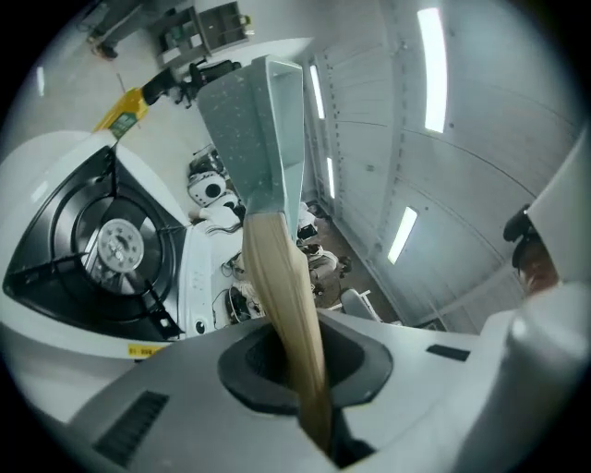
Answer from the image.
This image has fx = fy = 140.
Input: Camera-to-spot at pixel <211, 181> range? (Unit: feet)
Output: The range from the camera to the spot at pixel <211, 181> is 4 feet.
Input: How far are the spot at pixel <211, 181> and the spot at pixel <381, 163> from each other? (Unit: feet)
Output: The direct distance between the spot at pixel <211, 181> and the spot at pixel <381, 163> works out to 9 feet.
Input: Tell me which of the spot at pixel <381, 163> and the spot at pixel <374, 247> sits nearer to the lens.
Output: Of the spot at pixel <381, 163> and the spot at pixel <374, 247>, the lower depth value goes to the spot at pixel <381, 163>.
